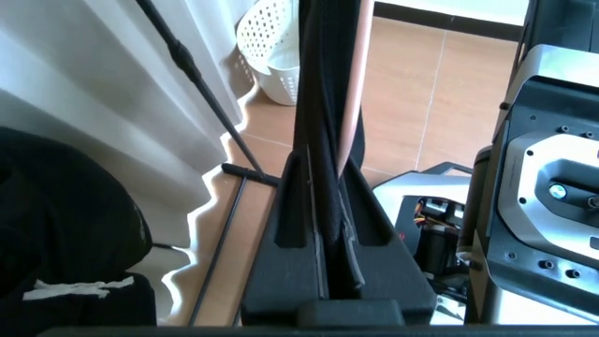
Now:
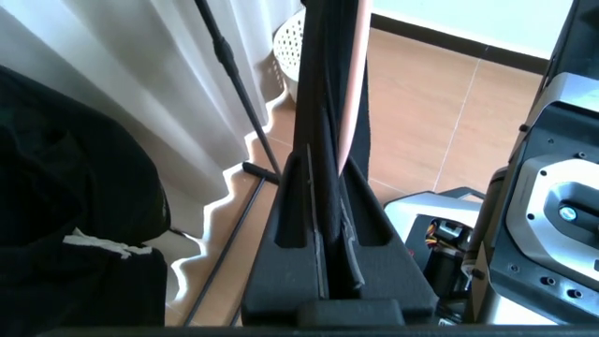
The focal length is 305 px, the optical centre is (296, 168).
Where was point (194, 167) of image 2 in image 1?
[170, 177]
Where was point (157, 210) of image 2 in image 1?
[134, 234]
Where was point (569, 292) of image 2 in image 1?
[568, 273]
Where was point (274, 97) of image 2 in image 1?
[245, 93]
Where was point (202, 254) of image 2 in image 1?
[192, 263]
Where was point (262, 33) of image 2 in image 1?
[223, 27]
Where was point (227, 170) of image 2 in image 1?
[206, 174]
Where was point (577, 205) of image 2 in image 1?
[565, 182]
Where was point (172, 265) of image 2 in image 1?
[162, 279]
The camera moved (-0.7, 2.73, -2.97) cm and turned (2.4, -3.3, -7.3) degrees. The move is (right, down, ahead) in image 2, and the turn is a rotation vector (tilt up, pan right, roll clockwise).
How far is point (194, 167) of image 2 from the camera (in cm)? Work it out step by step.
Match in image 1: (170, 177)
Lens distortion: small
Without the rotation = (170, 177) rotated by (-2.4, 3.3, 7.3) degrees = (189, 175)
Parallax in y = 175 - 167 = 8 px, too small to triangulate
Depth ≈ 106.4 cm
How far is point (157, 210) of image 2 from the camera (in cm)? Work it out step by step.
Match in image 1: (134, 234)
Lens distortion: small
Without the rotation = (134, 234) rotated by (-2.4, 3.3, 7.3) degrees = (147, 226)
Parallax in y = 226 - 210 = 16 px
Pixels from centre = 226 - 168 = 58 px
Depth = (focal length · move down - pixels from centre · move ahead) / parallax = (305 · 2.73 - 58 · (-2.97)) / 16 = (832.65 - (-172.26)) / 16 = 1004.91 / 16 = 62.8 cm
